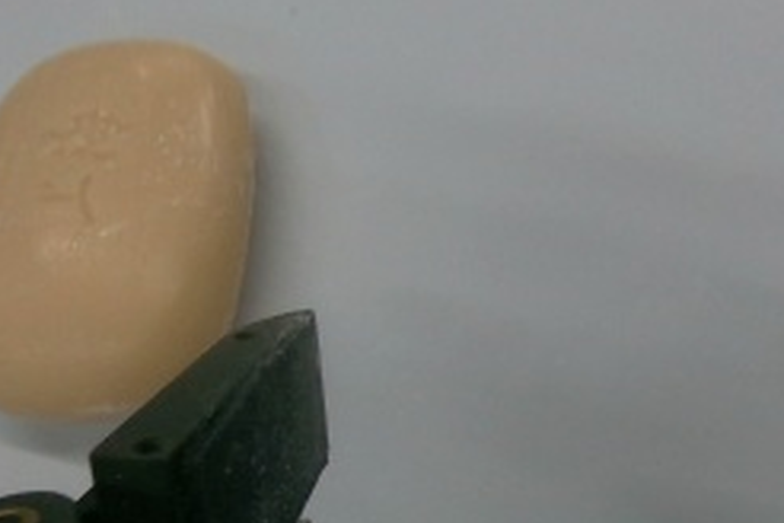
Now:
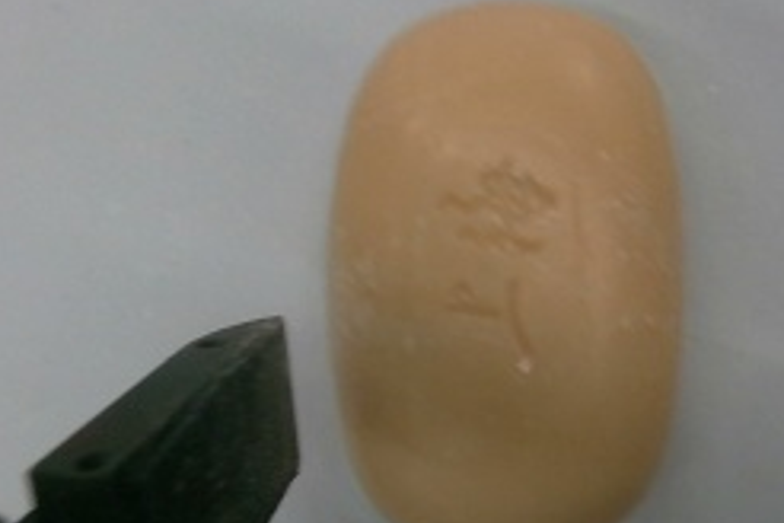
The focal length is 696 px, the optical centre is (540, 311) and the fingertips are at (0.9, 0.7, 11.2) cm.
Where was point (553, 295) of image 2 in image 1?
[117, 184]
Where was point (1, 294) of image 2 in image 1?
out of view
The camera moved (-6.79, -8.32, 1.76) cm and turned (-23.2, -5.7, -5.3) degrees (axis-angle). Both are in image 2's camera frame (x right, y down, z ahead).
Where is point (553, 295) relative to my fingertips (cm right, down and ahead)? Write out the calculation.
In image 1: (117, 184)
Lens distortion: small
With the camera's turn undone = (117, 184) rotated by (23.2, 5.7, 5.3) degrees = (169, -176)
Parallax in y = -176 - 295 = -471 px
Pixels from centre = -176 - 311 = -487 px
Depth = (focal length · move down - pixels from centre · move ahead) / parallax = (696 · (-8.32) - (-487) · 1.76) / (-471) = (-5790.72 - (-857.12)) / (-471) = -4933.6 / (-471) = 10.5 cm
Right of the camera = (x - centre x) · depth / focal length = (553 - 540) · 10.5 / 696 = 0.2 cm
Down from the camera = (y - centre y) · depth / focal length = (295 - 311) · 10.5 / 696 = -0.2 cm
Offset = (right, down, depth) - fingertips = (0.2, -0.2, 10.5) - (0.9, 0.7, 11.2) = (-0.7, -0.9, -0.7) cm
If I closed now, would that point be between the fingertips? maybe
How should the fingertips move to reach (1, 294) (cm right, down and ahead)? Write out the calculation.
In image 1: out of view, so can't triangulate
Depth ≈ 13.4 cm
Right of the camera = (x - centre x) · depth / focal length = (1 - 540) · 13.4 / 696 = -10.4 cm
Down from the camera = (y - centre y) · depth / focal length = (294 - 311) · 13.4 / 696 = -0.3 cm
Offset = (right, down, depth) - fingertips = (-10.4, -0.3, 13.4) - (0.9, 0.7, 11.2) = (-11.3, -1.0, 2.2) cm
If I closed now, would that point be between the fingertips? no
